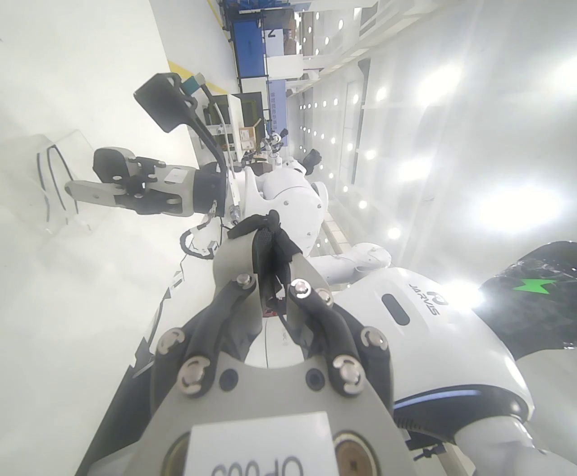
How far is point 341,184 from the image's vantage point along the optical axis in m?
6.507

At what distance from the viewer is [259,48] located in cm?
517.2

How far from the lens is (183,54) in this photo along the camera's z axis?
7.945 ft

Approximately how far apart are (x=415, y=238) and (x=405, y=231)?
271 mm

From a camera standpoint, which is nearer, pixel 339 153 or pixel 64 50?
pixel 64 50

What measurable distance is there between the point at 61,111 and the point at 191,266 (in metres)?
2.004

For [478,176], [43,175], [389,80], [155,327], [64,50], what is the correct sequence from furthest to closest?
[389,80] > [478,176] > [155,327] > [64,50] > [43,175]

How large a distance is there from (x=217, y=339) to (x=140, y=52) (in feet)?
2.139

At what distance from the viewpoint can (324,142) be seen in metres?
6.722

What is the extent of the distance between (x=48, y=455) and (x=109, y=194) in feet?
0.917

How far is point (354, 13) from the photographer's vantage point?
4.815 m

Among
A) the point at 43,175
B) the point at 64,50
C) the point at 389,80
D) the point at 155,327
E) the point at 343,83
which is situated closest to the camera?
the point at 43,175

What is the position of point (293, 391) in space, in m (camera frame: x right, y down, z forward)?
(0.005, 0.045, 0.058)

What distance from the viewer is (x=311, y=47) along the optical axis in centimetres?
586.1

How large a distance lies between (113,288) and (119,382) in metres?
0.140

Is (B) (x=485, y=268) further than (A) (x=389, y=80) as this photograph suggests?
No

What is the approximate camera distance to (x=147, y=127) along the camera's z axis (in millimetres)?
450

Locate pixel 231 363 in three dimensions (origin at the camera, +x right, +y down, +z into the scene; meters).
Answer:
(-0.015, 0.041, 0.065)

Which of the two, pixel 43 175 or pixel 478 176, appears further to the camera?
pixel 478 176

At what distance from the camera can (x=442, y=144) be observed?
368.5 cm

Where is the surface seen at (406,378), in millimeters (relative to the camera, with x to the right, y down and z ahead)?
(208, 228, 324)

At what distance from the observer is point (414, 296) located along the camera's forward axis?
38.4cm

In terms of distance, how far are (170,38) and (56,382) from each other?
3088 mm
